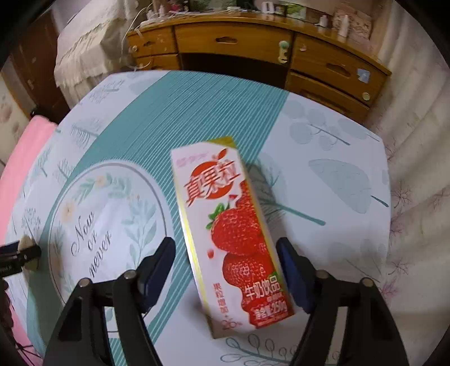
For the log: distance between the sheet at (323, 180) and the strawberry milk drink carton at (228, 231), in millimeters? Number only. 120
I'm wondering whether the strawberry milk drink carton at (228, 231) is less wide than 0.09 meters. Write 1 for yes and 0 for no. 1
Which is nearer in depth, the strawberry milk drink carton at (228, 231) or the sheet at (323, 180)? strawberry milk drink carton
